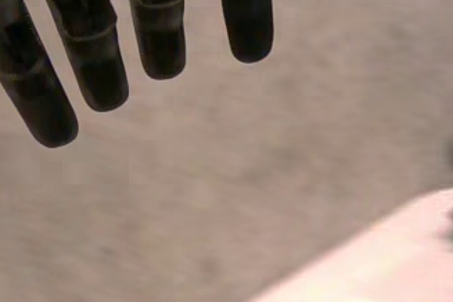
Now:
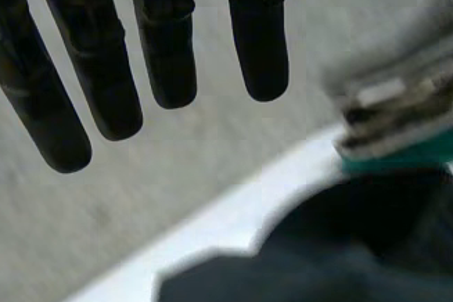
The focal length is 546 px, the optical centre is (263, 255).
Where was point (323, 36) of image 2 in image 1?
[439, 95]
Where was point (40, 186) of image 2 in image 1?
[155, 237]
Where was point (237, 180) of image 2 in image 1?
[344, 238]
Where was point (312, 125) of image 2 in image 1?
[422, 185]
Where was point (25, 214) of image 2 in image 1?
[140, 263]
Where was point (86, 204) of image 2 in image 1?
[197, 256]
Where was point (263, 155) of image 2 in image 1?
[371, 214]
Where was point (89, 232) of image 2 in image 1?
[197, 284]
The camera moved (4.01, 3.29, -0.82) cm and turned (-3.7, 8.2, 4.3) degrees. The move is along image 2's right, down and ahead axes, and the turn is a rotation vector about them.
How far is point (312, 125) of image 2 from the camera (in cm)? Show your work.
Same point in image 1: (422, 185)
Lens distortion: small
Without the rotation = (422, 185) rotated by (3.7, -8.2, -4.3) degrees = (335, 143)
Shift in x = 335 − 312 = 23 px
Pixels from centre = 335 − 263 = 72 px
Depth = (focal length × move right − pixels from centre × move ahead) / shift = (546 × 4.01 − 72 × (-0.82)) / 23 = (2189.46 − (-59.04)) / 23 = 2248.5 / 23 = 97.8 cm
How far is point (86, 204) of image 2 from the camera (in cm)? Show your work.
Same point in image 1: (197, 256)
Lens distortion: small
Without the rotation = (197, 256) rotated by (3.7, -8.2, -4.3) degrees = (115, 228)
Shift in x = 115 − 86 = 29 px
Pixels from centre = 115 − 263 = -148 px
Depth = (focal length × move right − pixels from centre × move ahead) / shift = (546 × 4.01 − (-148) × (-0.82)) / 29 = (2189.46 − 121.36) / 29 = 2068.1 / 29 = 71.3 cm
